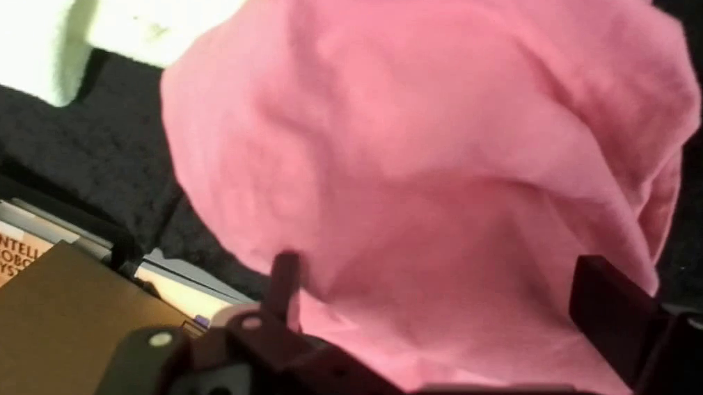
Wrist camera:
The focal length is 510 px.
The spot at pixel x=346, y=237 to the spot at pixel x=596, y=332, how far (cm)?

roughly 7.8 centimeters

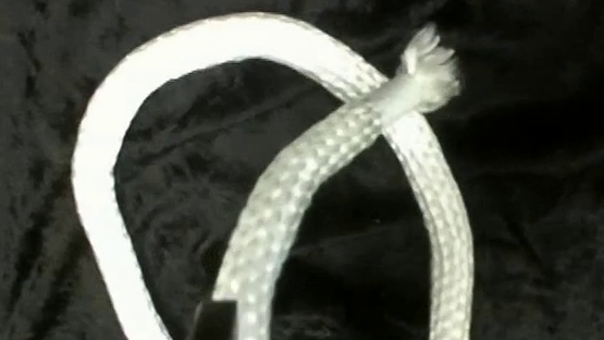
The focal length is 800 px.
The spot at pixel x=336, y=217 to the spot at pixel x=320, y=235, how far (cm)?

roughly 0.9 centimeters

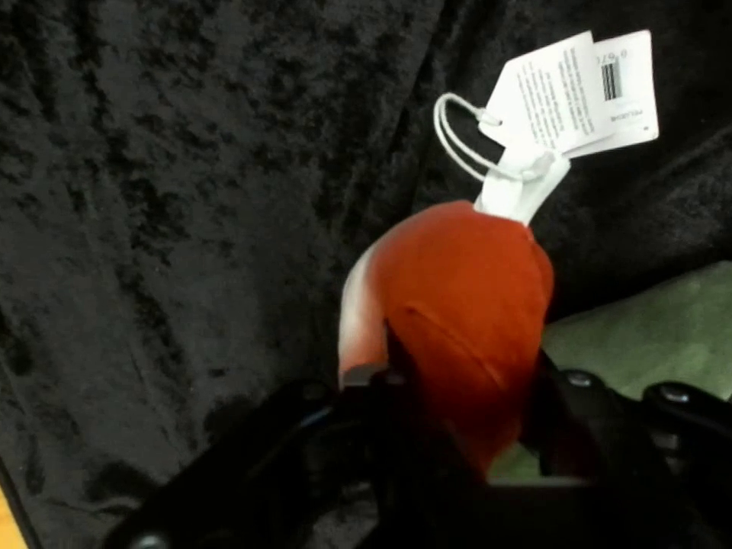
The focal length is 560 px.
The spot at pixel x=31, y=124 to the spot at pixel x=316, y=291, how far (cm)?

roughly 11.3 centimeters

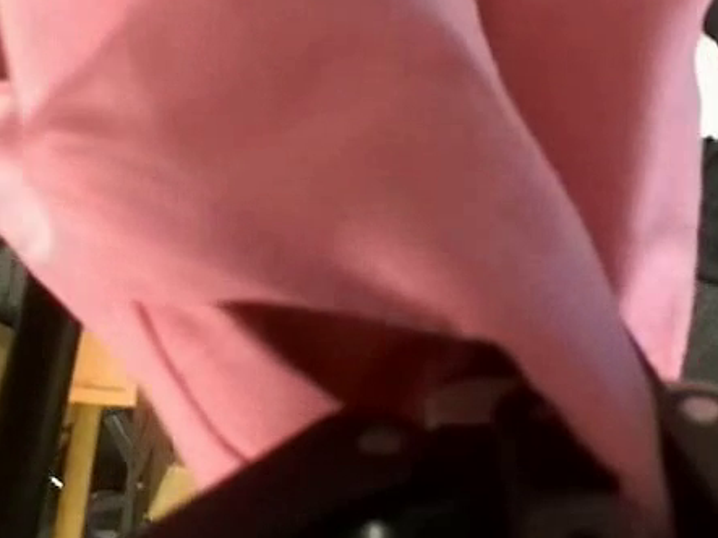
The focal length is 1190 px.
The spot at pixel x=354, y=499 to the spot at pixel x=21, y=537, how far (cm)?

roughly 35.4 centimeters

